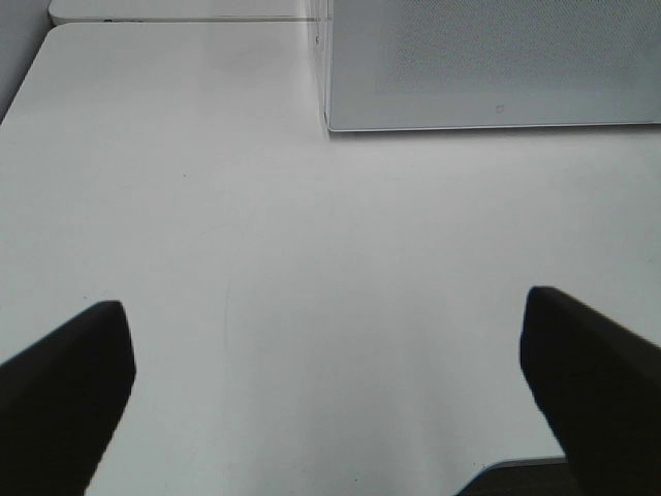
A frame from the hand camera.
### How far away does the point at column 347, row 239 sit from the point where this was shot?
0.467 m

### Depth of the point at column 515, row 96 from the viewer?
0.521 m

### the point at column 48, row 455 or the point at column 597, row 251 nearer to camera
the point at column 48, row 455

